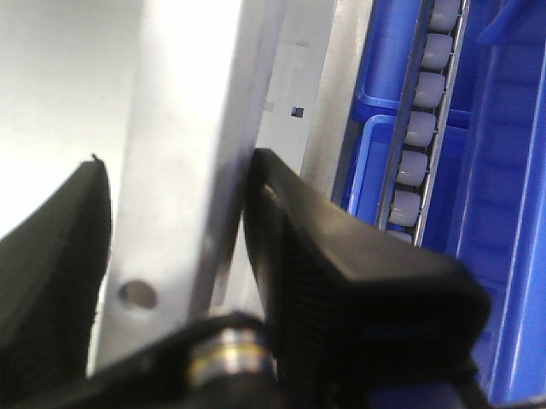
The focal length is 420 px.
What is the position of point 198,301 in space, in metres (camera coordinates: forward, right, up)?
(0.094, -0.016, -0.024)

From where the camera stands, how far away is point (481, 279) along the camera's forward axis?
0.906ft

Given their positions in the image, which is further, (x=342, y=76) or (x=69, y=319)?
(x=342, y=76)

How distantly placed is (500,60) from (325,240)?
1.004ft

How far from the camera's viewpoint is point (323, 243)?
7.2 centimetres

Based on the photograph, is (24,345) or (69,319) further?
(69,319)

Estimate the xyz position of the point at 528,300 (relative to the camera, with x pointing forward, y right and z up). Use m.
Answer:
(0.213, 0.128, -0.055)

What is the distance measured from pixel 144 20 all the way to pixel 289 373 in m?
0.079

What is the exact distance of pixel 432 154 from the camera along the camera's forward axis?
0.373 metres

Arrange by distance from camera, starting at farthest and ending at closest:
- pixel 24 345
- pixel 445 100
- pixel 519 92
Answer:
1. pixel 445 100
2. pixel 519 92
3. pixel 24 345

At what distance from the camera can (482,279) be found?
274 millimetres

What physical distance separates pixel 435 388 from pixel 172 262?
5.5cm

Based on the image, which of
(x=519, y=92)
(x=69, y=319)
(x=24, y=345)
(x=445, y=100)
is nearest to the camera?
(x=24, y=345)

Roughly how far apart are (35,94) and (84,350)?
24.7 cm

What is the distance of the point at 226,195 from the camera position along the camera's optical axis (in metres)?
0.104

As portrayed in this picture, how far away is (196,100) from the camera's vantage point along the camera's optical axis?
90 millimetres

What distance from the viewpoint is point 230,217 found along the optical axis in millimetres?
111

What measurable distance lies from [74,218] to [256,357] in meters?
0.050

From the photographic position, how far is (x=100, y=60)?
29.5 centimetres

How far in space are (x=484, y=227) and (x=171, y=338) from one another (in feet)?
0.925

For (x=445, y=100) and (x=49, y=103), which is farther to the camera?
(x=445, y=100)

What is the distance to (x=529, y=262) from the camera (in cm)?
21.7

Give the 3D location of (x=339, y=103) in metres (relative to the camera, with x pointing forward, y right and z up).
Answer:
(0.333, 0.054, 0.069)
